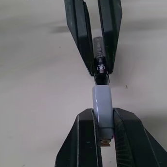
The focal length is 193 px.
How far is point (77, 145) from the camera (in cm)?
6.8
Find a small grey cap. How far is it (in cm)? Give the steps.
Pixel: (101, 105)
Edges: (100, 84), (105, 140)
Size in pixels = sqrt((105 - 100)**2 + (140 - 84)**2) = 56 px
Actual size ~ 2.8 cm
Depth = focal length * actual size / size in pixels = 193 * 2.8 / 56 = 9.7 cm
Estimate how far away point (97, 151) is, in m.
0.07
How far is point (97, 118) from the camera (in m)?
0.09
